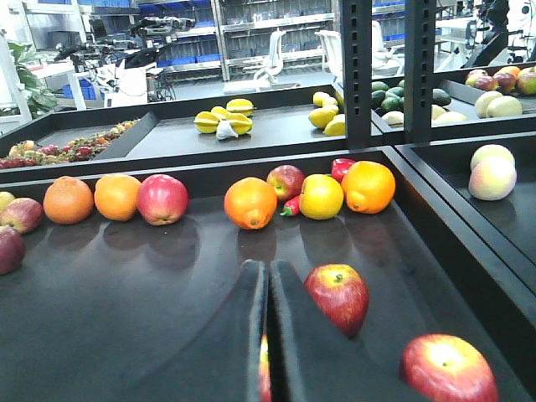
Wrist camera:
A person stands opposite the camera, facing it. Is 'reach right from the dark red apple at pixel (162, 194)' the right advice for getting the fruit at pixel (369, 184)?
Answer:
no
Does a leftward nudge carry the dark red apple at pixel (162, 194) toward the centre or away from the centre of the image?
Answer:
away from the centre
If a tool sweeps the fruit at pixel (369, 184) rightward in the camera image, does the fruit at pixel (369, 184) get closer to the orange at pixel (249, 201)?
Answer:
no
